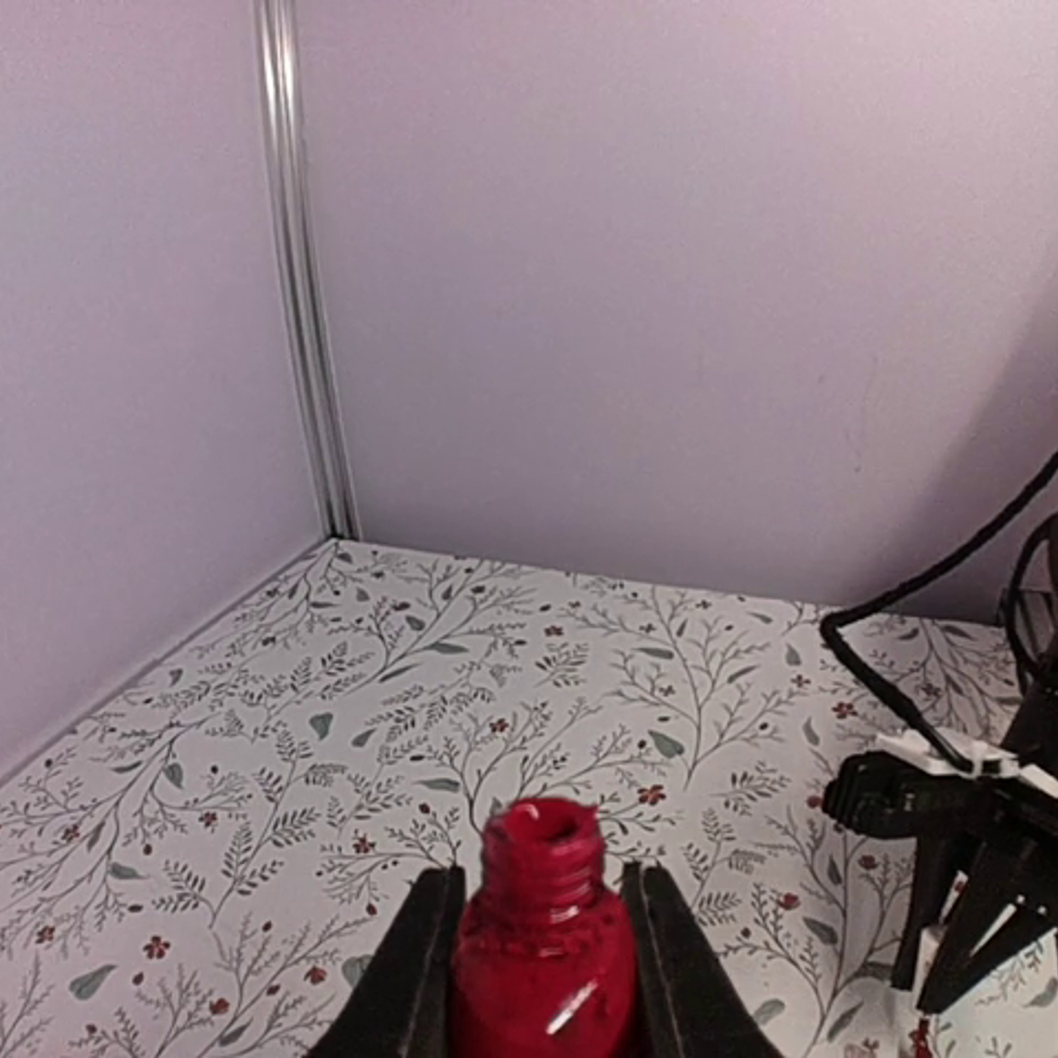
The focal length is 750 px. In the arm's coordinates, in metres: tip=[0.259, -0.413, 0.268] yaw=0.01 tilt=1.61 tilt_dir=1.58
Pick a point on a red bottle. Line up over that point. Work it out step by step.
Red bottle: pixel (543, 957)
Spot straight below the gripper: below the picture
Gap right in the picture ≈ 0.002 m
Gap up in the picture ≈ -0.022 m, after correcting for the viewing angle (in raw pixels, the point is above the landing spot)
Picture right, in the arm's axes = (cos(yaw), sin(yaw)) = (cos(0.01), sin(0.01)) = (1.000, 0.010)
Picture up, in the arm's axes = (-sin(yaw), cos(yaw)) = (-0.010, 1.000)
Move = gap right × picture right + gap up × picture up = 0.002 × (1.000, 0.010) + (-0.022) × (-0.010, 1.000) = (0.002, -0.022) m
New position = tip + move = (0.259, -0.413) + (0.002, -0.022) = (0.261, -0.435) m
Distance to move = √(0.002² + (-0.022)²) = 0.022 m
Already lined up (within 0.02 m)? 0.022 ≥ 0.02, so no
